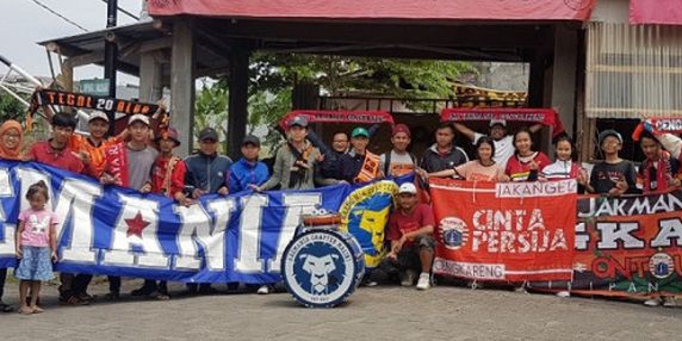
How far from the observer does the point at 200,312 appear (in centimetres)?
768

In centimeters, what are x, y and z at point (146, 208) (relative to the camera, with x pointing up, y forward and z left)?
(-36, 851, 188)

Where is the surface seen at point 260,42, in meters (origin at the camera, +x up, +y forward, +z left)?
(2.48, 16.76, 1.55)

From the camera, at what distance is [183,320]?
737 cm

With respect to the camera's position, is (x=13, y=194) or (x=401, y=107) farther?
(x=401, y=107)

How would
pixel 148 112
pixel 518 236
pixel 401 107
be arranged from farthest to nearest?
pixel 401 107 > pixel 148 112 > pixel 518 236

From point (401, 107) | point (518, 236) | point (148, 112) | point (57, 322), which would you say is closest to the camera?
point (57, 322)

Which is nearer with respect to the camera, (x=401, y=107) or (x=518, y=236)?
(x=518, y=236)

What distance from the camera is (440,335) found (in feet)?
21.7

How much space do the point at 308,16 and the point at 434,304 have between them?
557 cm

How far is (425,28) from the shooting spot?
14.3 m

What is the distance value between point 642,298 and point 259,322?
3.74 meters

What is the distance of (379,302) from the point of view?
8.04 metres

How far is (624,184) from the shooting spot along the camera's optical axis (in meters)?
8.41

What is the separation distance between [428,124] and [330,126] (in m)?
2.93

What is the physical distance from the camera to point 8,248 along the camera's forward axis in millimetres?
7916

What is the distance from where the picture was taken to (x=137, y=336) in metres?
6.79

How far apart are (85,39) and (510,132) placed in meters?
7.36

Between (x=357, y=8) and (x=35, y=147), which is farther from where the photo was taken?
(x=357, y=8)

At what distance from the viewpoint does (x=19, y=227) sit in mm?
7907

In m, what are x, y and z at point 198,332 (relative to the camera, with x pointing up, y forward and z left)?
(-1.26, 6.90, 1.11)

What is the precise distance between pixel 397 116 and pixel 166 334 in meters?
11.2

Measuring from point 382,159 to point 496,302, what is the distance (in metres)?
2.37
